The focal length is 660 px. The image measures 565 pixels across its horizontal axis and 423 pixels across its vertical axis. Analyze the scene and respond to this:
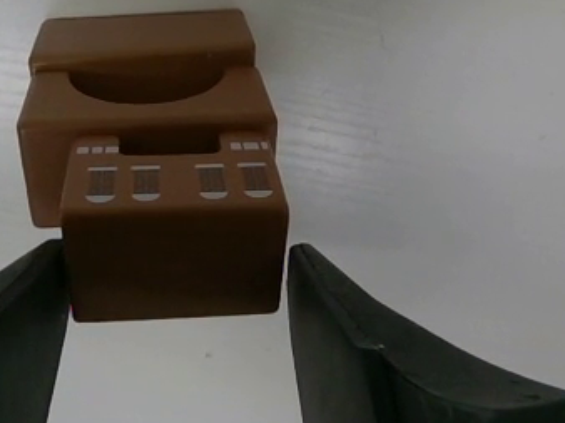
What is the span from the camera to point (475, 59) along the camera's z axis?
0.217 metres

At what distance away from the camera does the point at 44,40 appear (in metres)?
0.169

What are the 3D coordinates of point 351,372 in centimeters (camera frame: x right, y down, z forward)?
(0.9, 2.0, 8.7)

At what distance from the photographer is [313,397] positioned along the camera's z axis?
0.116m

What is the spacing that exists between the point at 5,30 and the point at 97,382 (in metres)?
0.156

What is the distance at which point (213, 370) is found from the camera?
28.3cm

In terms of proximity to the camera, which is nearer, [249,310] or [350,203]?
[249,310]

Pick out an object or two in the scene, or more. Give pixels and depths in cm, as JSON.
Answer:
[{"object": "arched cut-out", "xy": [147, 84], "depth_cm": 16.8}, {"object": "top wood block", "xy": [174, 228], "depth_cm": 12.9}]

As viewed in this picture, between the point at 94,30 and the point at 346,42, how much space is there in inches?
3.06

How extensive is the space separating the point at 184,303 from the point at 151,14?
0.302 ft

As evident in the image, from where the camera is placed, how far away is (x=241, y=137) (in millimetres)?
150

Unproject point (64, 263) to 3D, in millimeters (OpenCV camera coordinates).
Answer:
(-47, 11, 138)

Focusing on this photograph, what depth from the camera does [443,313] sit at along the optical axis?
0.936 ft

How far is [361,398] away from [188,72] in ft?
0.362

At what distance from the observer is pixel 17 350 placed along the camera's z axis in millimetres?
106

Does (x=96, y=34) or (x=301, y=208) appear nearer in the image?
(x=96, y=34)

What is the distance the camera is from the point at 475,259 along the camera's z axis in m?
0.270

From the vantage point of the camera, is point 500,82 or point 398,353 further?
point 500,82
